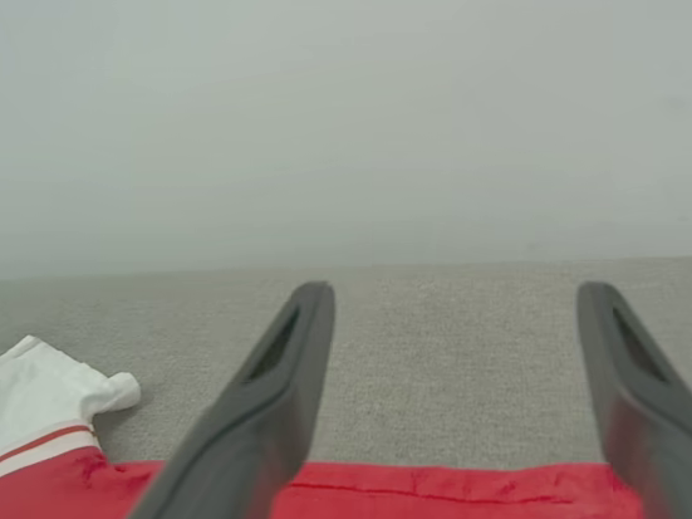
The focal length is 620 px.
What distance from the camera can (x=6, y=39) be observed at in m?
0.711

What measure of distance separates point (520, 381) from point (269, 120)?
0.437 m

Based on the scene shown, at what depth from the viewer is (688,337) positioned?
339 mm

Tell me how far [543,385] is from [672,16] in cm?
38.5

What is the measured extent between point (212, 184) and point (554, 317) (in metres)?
0.463

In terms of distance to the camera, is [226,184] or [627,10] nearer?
[627,10]

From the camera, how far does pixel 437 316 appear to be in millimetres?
410

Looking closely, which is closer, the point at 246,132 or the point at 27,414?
the point at 27,414

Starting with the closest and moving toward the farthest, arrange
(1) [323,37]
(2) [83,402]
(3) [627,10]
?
(2) [83,402] < (3) [627,10] < (1) [323,37]

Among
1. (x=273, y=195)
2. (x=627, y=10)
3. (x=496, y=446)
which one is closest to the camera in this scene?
(x=496, y=446)

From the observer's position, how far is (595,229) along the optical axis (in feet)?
2.046

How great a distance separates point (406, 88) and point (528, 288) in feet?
0.901

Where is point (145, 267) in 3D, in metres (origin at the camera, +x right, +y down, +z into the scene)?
(-0.248, 0.009, 0.821)

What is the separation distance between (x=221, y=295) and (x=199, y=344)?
73 millimetres

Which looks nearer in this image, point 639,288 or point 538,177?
point 639,288

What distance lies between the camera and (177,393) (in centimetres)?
38.8

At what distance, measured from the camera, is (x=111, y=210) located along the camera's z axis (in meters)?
0.790

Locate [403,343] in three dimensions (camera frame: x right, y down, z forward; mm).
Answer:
(37, 53, 389)

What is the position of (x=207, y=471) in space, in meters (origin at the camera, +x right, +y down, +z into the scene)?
(-0.016, 0.025, 0.074)

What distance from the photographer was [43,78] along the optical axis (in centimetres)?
72.4

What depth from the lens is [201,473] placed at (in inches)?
2.90

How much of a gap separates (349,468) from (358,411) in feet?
0.145

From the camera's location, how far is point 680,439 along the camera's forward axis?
0.225ft
